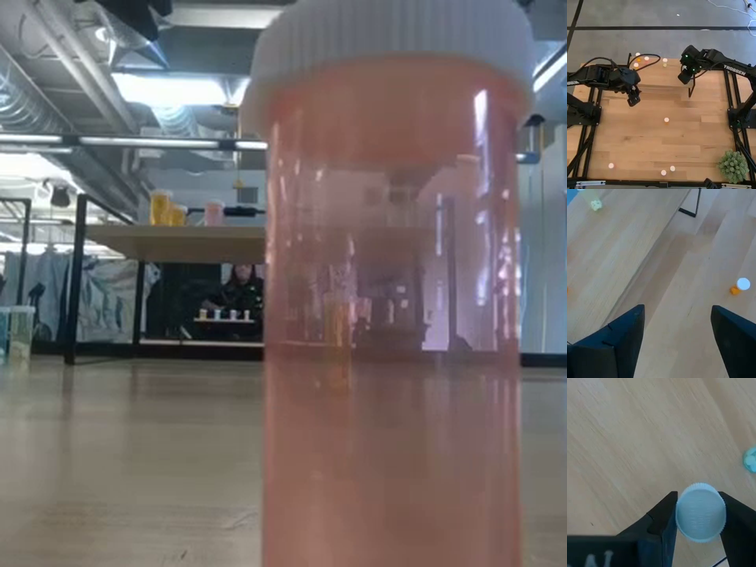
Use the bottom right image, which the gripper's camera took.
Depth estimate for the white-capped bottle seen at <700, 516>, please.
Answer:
It's 8.1 cm away.
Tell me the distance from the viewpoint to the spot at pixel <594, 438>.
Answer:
Its depth is about 15.5 cm.
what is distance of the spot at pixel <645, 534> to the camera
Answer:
About 6.0 cm.
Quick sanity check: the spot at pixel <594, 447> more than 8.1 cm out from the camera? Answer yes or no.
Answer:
yes
